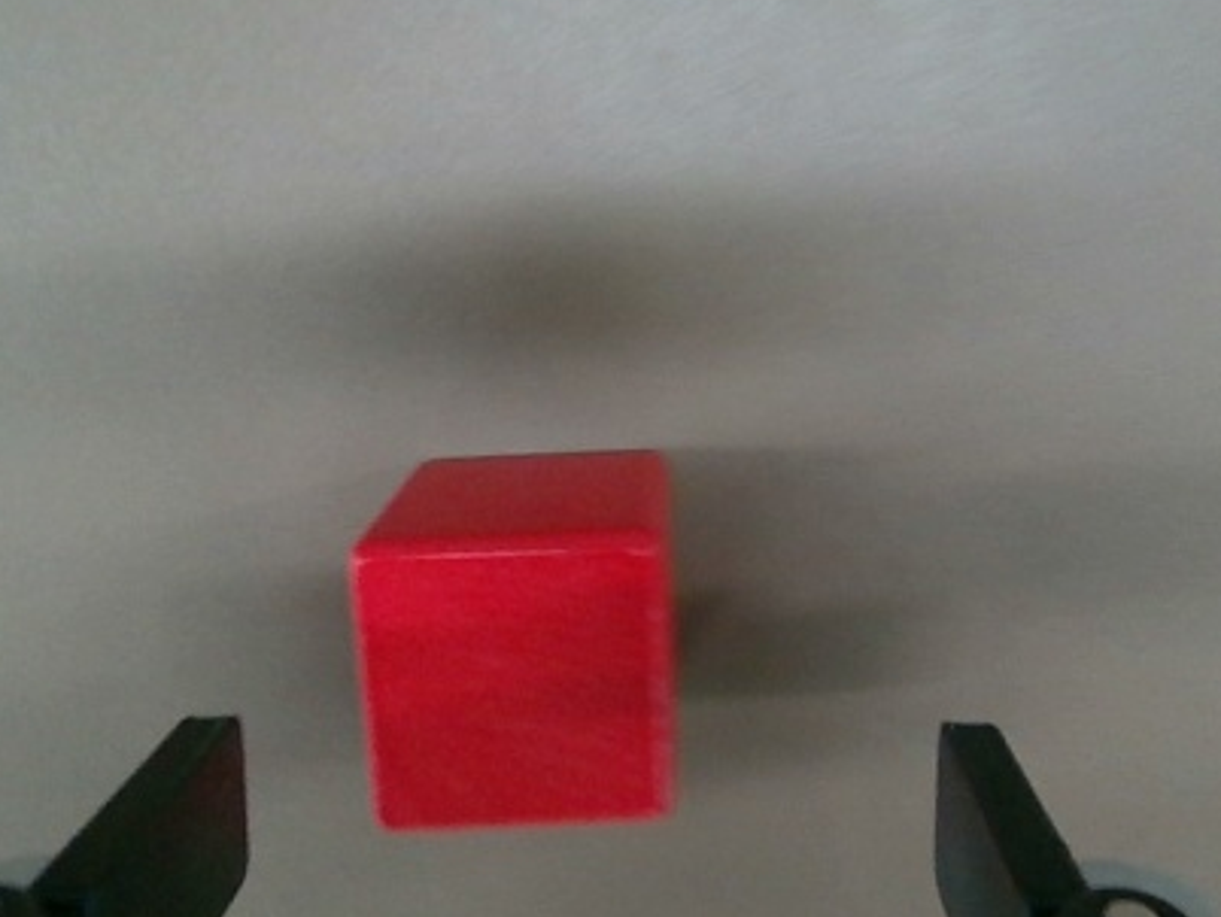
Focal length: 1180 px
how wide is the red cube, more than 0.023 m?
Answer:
Yep.
